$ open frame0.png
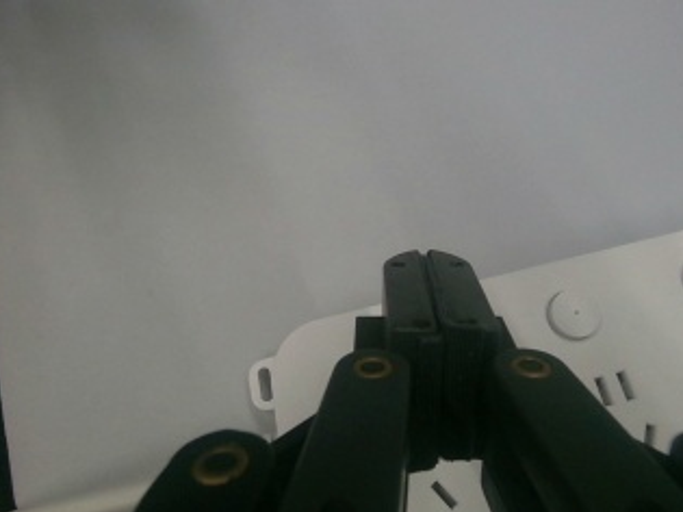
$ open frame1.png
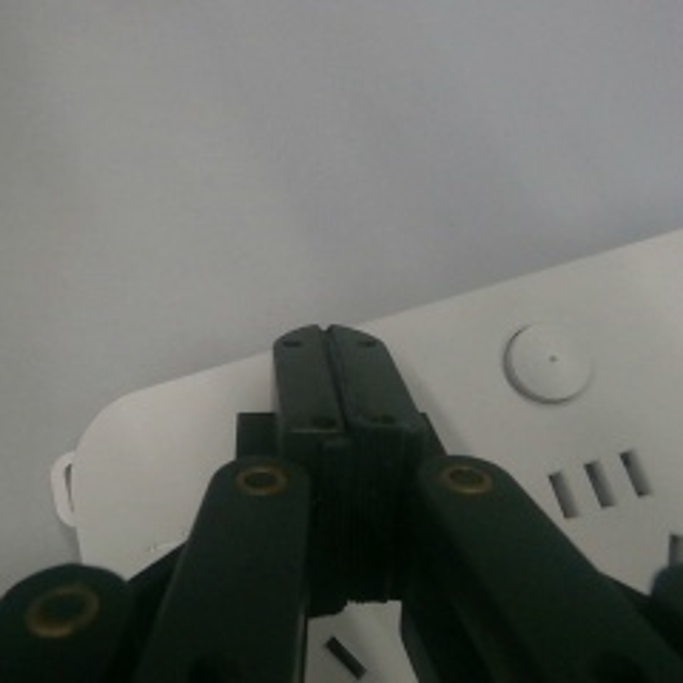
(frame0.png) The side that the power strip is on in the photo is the right.
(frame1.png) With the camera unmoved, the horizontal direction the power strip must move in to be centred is left.
